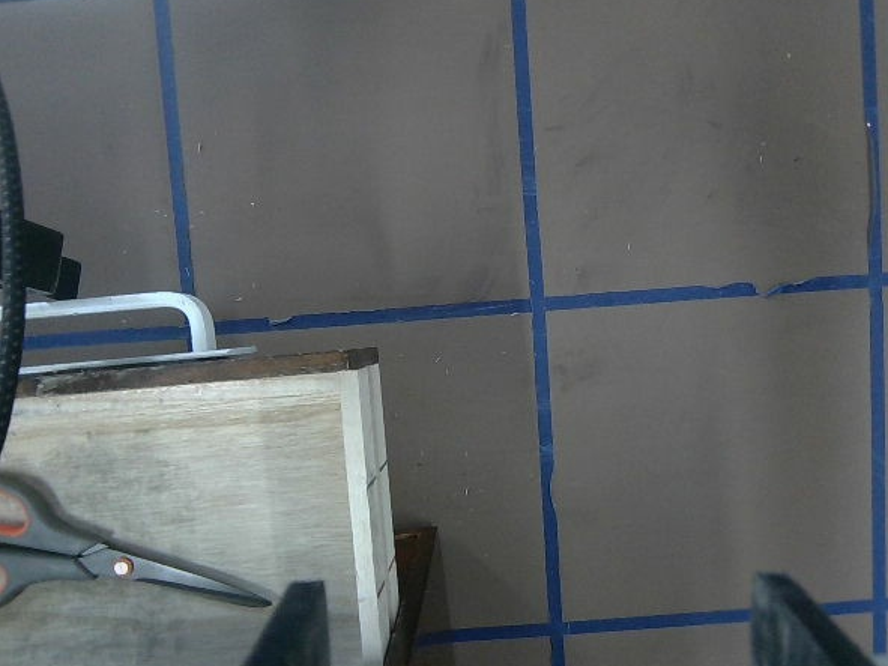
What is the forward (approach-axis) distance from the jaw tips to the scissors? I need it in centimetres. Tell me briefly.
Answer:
Approx. 19.7 cm.
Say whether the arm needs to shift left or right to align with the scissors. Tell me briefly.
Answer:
I'm going with left.
